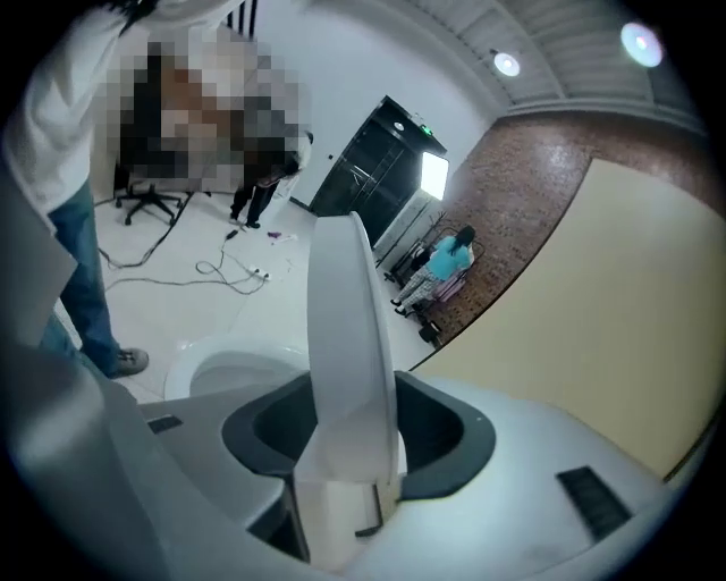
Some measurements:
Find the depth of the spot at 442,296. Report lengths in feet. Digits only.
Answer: 7.5
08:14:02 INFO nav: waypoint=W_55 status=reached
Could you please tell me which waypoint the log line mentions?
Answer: The log line mentions waypoint W_55.
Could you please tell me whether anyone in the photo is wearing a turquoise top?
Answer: Yes, a person in the background is wearing a turquoise top.
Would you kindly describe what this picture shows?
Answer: A fisheye view shows a gripper by a white toilet with a flat white piece standing upright, in a room with a few people, cables on the floor and a brick wall.
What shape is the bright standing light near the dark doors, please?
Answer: Roughly rectangular
